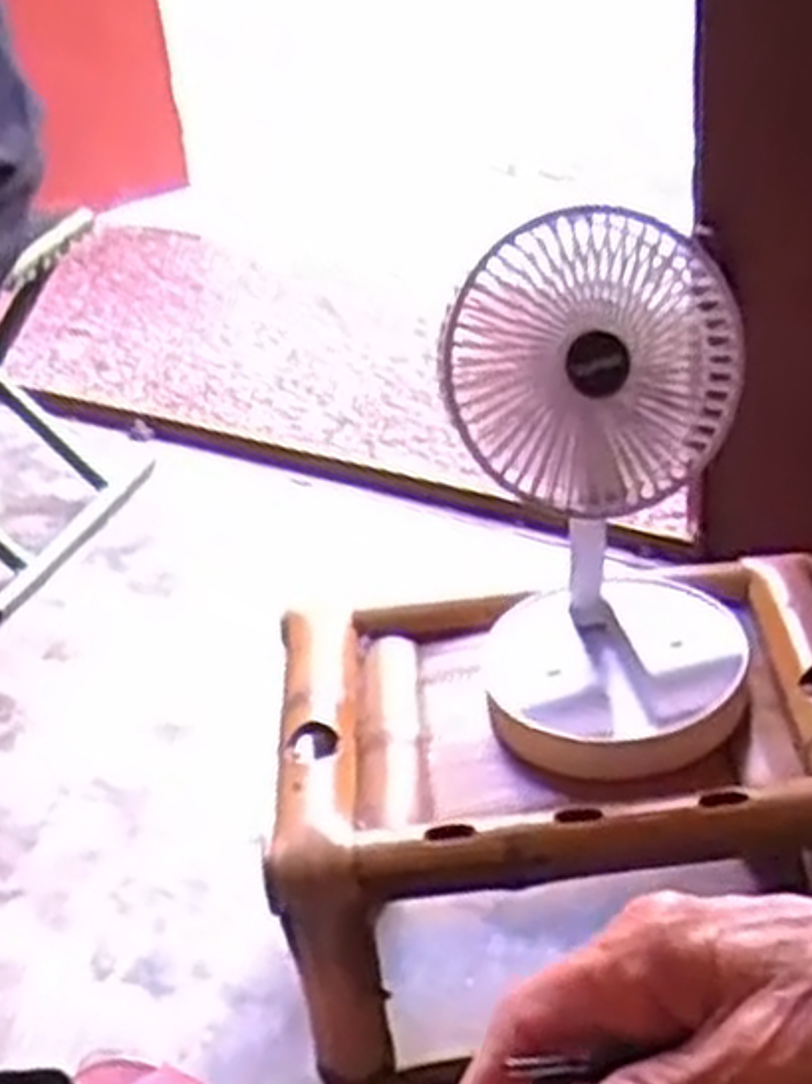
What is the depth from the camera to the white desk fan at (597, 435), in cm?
82.5
